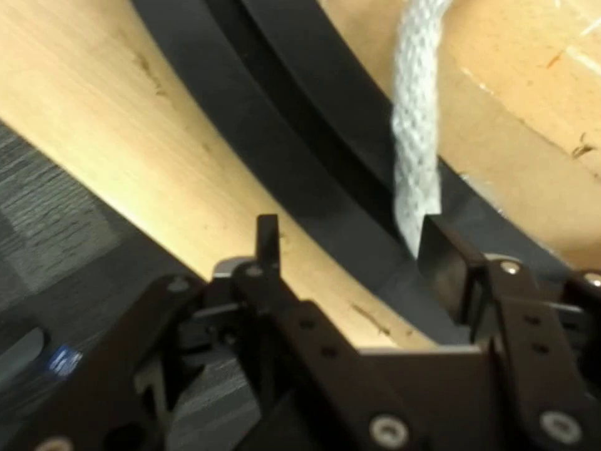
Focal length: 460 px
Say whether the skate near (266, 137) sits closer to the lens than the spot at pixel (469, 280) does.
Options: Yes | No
No
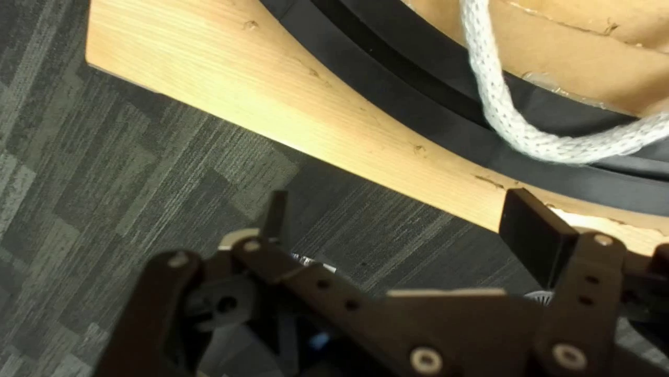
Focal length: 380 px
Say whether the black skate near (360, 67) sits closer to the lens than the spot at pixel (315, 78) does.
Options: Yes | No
Yes
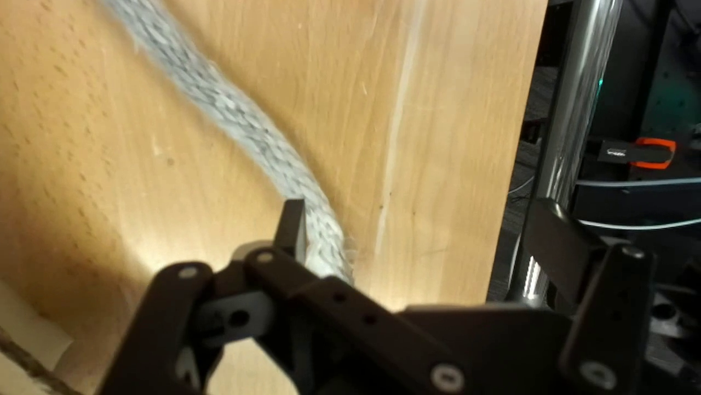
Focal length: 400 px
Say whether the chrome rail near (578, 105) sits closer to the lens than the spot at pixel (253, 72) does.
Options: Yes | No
No
